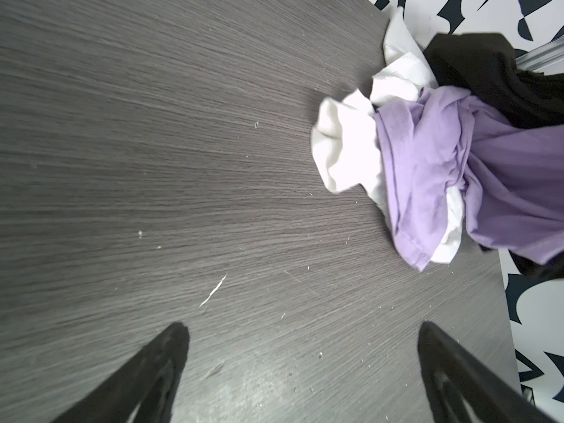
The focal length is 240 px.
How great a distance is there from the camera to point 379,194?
0.265m

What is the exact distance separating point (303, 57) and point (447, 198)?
0.252 m

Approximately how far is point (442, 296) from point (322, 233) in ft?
0.853

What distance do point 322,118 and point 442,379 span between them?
19.7cm

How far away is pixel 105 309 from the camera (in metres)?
0.132

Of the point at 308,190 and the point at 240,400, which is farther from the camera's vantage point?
the point at 308,190

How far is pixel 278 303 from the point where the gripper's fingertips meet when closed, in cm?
9.7

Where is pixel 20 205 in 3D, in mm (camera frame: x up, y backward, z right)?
(3, -119, -122)

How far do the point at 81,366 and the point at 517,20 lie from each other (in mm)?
760

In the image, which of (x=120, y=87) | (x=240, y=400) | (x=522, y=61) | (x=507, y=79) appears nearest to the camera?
(x=120, y=87)

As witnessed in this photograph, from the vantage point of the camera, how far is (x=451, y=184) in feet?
0.997

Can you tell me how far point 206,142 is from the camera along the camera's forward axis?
17.0cm

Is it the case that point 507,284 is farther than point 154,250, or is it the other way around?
point 507,284

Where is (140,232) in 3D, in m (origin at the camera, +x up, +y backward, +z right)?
(-0.011, -0.144, -0.082)

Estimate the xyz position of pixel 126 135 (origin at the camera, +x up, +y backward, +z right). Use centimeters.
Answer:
(4.2, -14.4, -9.1)

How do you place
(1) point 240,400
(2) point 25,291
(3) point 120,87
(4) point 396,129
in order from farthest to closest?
(4) point 396,129 → (1) point 240,400 → (3) point 120,87 → (2) point 25,291

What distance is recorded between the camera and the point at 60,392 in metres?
0.122

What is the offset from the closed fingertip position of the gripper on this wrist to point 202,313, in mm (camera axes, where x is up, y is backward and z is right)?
(-14, -63, -56)

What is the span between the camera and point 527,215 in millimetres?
285

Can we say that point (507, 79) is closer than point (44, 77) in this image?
No

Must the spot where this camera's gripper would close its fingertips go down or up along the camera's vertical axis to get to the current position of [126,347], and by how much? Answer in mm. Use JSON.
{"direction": "down", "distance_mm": 21}

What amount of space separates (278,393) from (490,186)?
1.218 feet

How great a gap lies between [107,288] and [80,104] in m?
0.094

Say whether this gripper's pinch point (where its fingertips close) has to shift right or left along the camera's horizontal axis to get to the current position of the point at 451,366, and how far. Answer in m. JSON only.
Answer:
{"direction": "right", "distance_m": 0.047}

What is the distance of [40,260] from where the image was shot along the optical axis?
121mm

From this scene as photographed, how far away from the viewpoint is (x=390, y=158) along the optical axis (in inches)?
9.36

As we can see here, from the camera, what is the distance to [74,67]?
13.4cm
